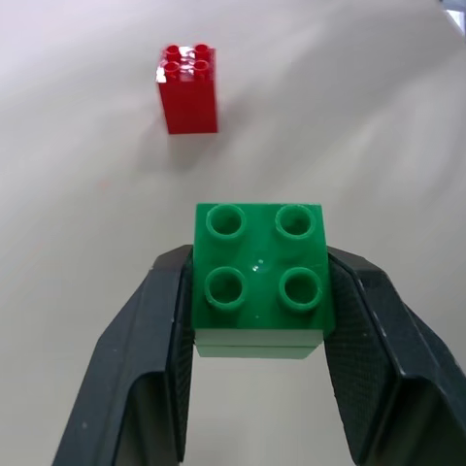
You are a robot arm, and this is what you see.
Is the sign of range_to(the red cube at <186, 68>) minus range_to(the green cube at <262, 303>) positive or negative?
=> positive
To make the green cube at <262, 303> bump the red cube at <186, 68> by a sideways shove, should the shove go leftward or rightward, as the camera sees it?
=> leftward
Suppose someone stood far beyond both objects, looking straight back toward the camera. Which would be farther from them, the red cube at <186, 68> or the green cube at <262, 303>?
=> the green cube
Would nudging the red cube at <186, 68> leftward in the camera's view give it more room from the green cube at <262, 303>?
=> yes
